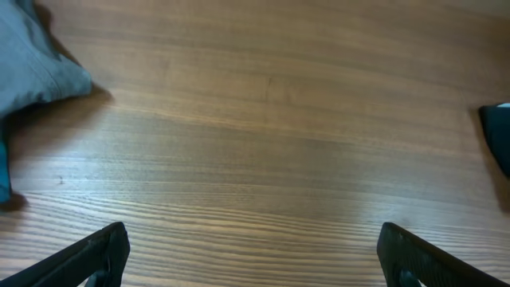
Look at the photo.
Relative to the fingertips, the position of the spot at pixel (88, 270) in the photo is lower.
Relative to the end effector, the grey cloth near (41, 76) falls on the left.
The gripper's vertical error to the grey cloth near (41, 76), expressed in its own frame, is 0.012 m up.
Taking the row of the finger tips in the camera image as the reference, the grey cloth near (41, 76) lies above it.
